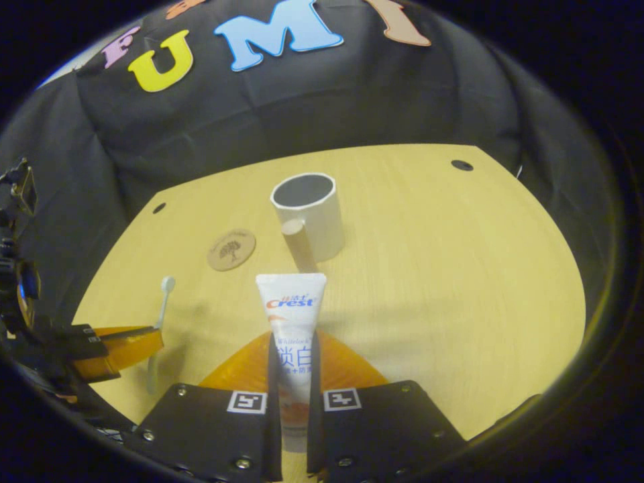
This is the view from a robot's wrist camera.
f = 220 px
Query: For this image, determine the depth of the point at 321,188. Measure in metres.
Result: The depth is 0.26 m.
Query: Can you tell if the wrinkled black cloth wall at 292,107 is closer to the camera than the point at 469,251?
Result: no
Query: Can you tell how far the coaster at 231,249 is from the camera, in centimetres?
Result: Roughly 32 cm from the viewpoint.
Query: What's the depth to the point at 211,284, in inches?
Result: 11 in.
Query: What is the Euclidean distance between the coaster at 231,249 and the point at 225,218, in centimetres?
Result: ~11 cm
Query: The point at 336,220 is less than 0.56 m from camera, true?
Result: yes
